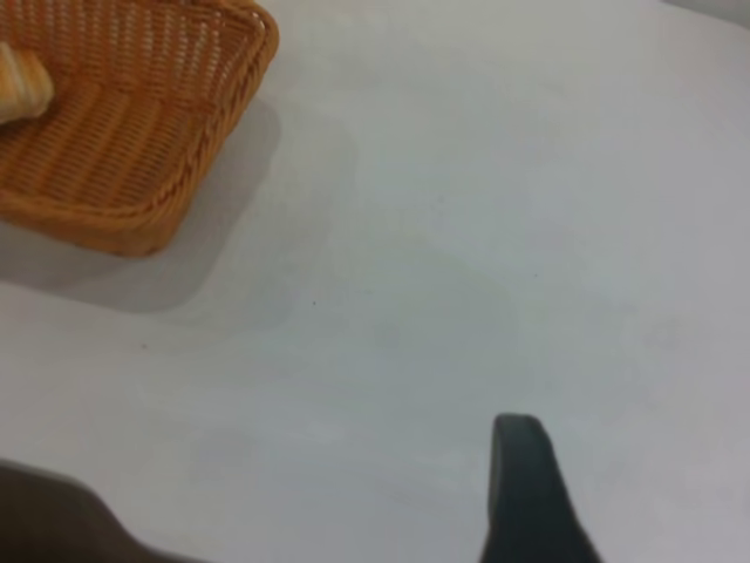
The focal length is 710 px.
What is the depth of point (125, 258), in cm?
47.0
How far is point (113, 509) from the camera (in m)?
0.394
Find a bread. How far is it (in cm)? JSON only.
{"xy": [27, 88], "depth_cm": 47.8}
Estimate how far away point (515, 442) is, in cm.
11.0
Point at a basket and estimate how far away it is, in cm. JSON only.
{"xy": [157, 79], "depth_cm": 52.7}
